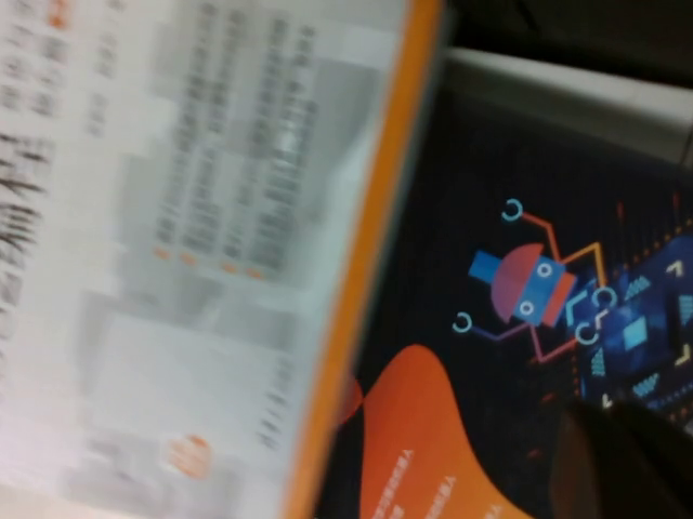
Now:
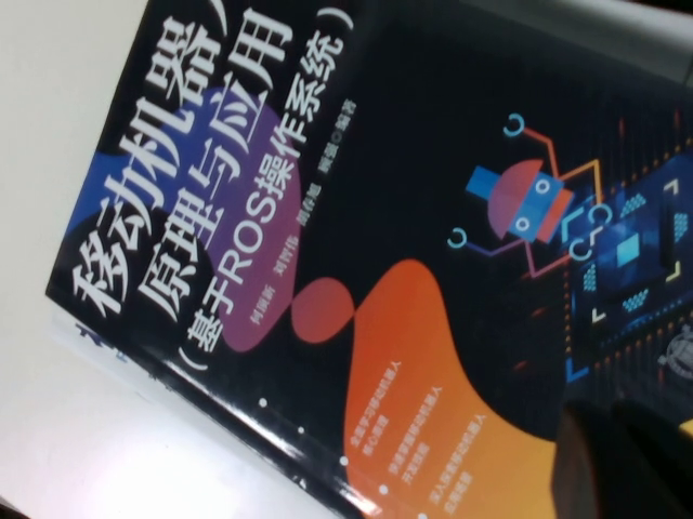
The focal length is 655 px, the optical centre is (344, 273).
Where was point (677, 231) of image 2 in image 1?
[683, 314]
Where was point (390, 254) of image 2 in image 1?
[396, 339]
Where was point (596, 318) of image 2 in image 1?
[606, 404]
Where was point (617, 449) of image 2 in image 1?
on the gripper
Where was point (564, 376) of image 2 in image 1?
hidden
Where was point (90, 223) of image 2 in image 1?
hidden
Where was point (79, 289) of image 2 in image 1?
hidden
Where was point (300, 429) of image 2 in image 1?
out of view
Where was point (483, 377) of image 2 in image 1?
[497, 466]
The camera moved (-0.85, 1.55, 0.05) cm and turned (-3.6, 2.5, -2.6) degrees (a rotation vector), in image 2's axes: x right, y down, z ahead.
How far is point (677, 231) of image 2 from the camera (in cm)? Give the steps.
In image 1: (683, 314)
Lens distortion: small
With the camera's turn undone = (683, 314) rotated by (3.6, -2.5, 2.6) degrees = (645, 287)
Disparity in y = 287 - 231 = 56 px
Pixels from centre = 287 - 273 = 14 px
Depth = (focal length * move down - pixels from centre * move ahead) / disparity = (655 * 1.55 - 14 * 0.05) / 56 = (1015.25 - 0.7) / 56 = 1014.55 / 56 = 18.1 cm
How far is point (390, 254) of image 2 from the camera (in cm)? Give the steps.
In image 1: (396, 339)
Lens distortion: small
With the camera's turn undone = (396, 339) rotated by (3.6, -2.5, 2.6) degrees = (365, 299)
Disparity in y = 299 - 254 = 45 px
Pixels from centre = 299 - 273 = 26 px
Depth = (focal length * move down - pixels from centre * move ahead) / disparity = (655 * 1.55 - 26 * 0.05) / 45 = (1015.25 - 1.3) / 45 = 1013.95 / 45 = 22.5 cm
